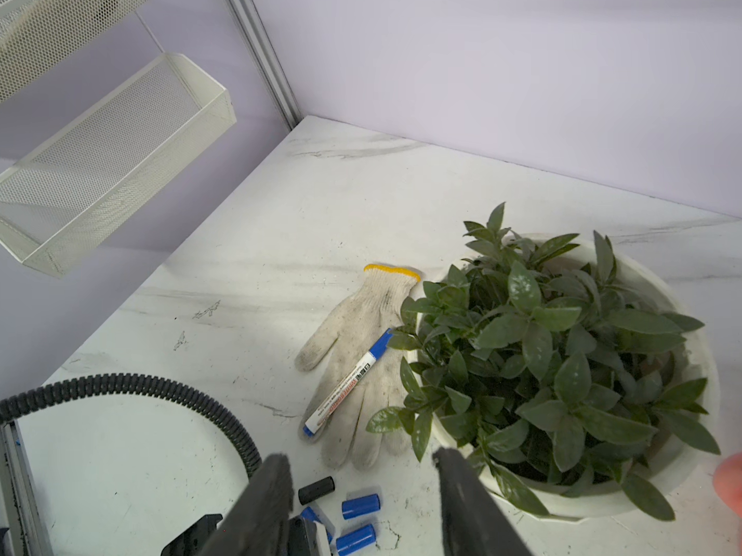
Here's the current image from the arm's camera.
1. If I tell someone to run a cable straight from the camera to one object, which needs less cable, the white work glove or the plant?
the plant
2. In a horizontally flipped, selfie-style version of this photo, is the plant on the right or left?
left
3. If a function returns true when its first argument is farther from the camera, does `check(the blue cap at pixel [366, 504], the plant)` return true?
yes
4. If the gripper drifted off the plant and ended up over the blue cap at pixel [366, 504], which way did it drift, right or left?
left
